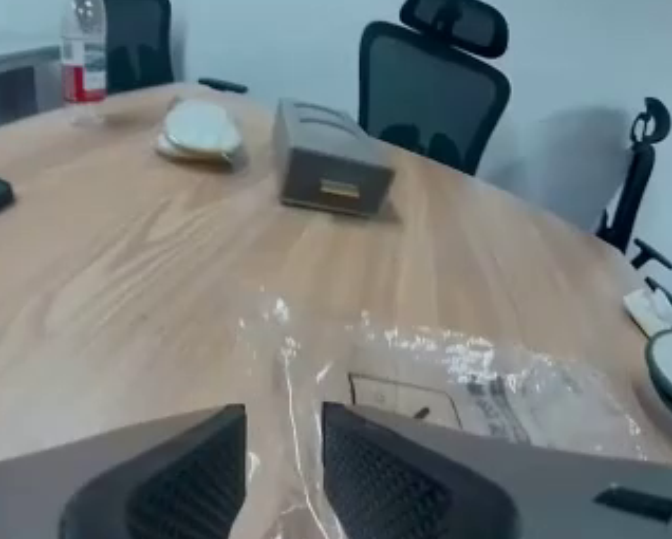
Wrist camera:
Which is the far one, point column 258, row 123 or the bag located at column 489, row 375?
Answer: point column 258, row 123
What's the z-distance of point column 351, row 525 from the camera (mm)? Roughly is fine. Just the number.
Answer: 99
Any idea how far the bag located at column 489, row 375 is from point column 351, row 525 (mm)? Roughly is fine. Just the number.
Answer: 187
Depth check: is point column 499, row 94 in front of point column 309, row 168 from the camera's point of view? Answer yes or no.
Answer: no
